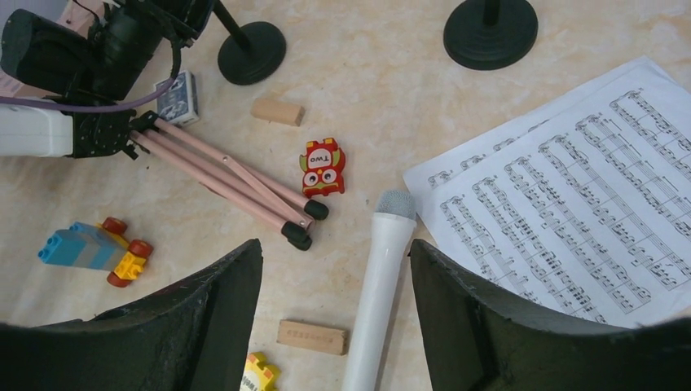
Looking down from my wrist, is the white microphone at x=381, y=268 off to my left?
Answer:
Nope
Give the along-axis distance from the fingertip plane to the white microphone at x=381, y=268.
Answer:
3.7 in
